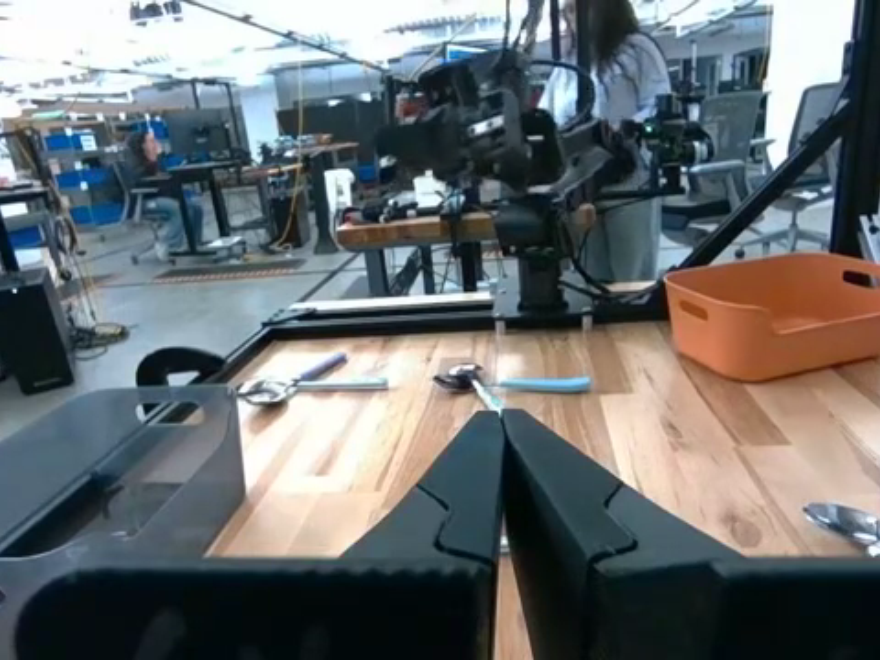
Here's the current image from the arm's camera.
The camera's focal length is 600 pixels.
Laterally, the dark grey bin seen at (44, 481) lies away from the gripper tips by 303 millimetres left.
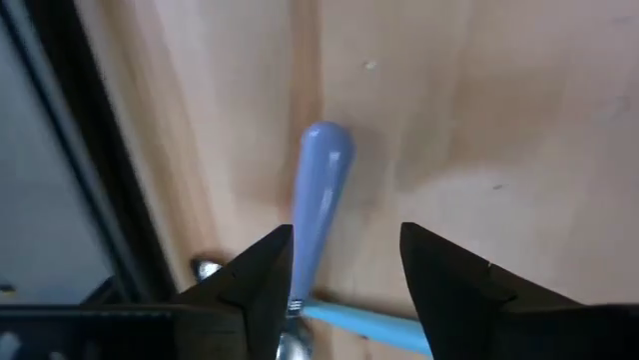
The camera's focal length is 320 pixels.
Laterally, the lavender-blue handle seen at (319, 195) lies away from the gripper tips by 11 millimetres left.
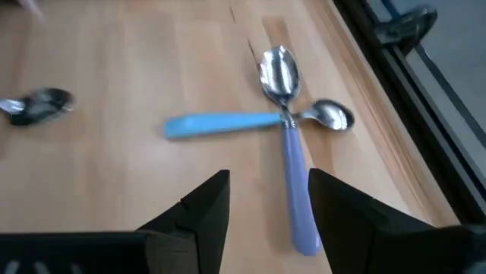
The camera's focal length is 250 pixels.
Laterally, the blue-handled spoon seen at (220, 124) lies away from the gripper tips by 30 millimetres left.
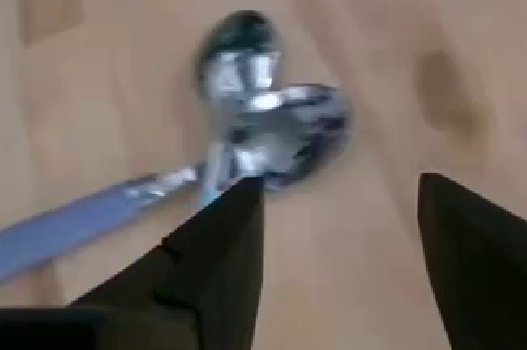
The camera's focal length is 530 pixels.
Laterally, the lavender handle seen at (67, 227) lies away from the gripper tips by 94 millimetres left.
